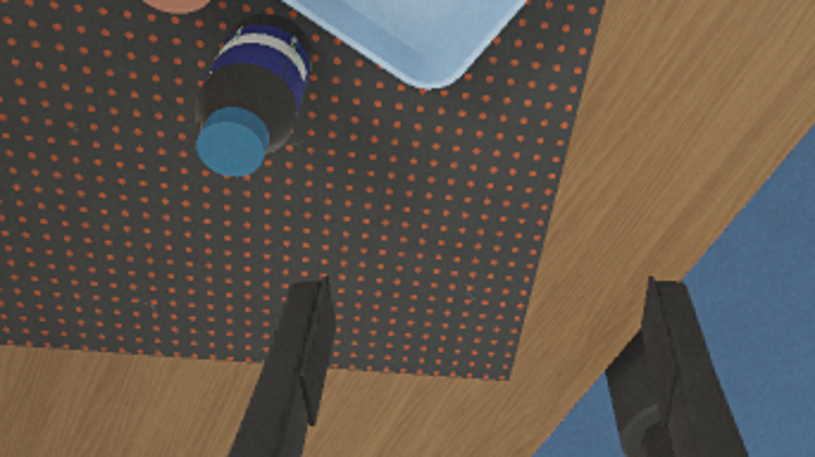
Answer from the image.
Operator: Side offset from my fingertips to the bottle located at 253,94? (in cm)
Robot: left: 11.1cm
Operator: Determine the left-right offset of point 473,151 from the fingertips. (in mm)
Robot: left: 10mm
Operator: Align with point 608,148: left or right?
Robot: right
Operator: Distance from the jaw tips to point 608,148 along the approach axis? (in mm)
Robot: 320mm
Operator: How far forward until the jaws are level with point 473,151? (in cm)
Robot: 31.5cm
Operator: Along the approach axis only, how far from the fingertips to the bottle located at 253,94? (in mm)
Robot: 234mm
